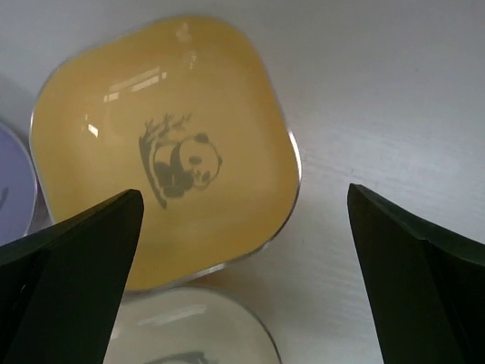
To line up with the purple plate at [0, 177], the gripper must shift left.
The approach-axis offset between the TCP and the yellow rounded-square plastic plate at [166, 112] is 8.8 cm.
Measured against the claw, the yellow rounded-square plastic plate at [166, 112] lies left.
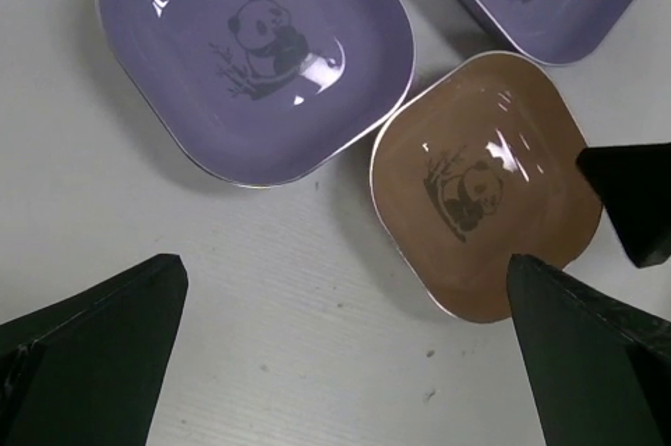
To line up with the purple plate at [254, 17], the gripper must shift left.
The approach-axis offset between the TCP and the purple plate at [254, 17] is 19.1 cm.
